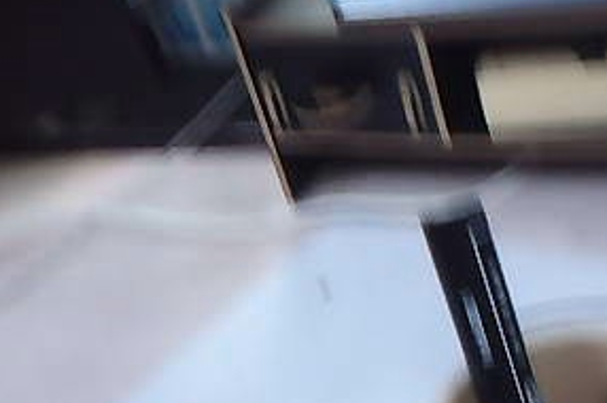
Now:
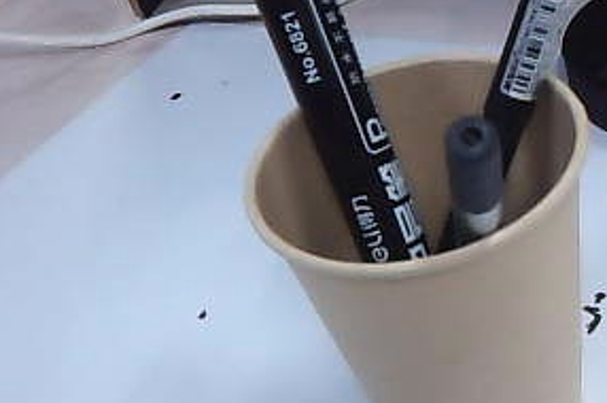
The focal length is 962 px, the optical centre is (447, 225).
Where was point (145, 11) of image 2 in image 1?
[294, 194]
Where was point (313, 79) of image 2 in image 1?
[487, 363]
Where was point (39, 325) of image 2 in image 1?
out of view
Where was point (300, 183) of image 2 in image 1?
out of view
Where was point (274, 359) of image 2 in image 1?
out of view
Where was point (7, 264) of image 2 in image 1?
out of view
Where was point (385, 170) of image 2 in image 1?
out of view
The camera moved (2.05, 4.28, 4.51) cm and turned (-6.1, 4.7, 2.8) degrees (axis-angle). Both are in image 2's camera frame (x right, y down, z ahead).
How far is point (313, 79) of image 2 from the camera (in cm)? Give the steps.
In image 1: (487, 363)
Lens distortion: small
With the camera's turn undone = (487, 363) rotated by (6.1, -4.7, -2.8) degrees = (412, 259)
Parallax in y = 259 - 79 = 180 px
Pixels from centre = 259 - 225 = 34 px
Depth = (focal length × move down - pixels from centre × move ahead) / parallax = (962 × 4.28 - 34 × 4.51) / 180 = (4117.36 - 153.34) / 180 = 3964.02 / 180 = 22.0 cm
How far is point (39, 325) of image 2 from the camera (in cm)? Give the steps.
In image 1: out of view, so can't triangulate
Depth ≈ 33.3 cm
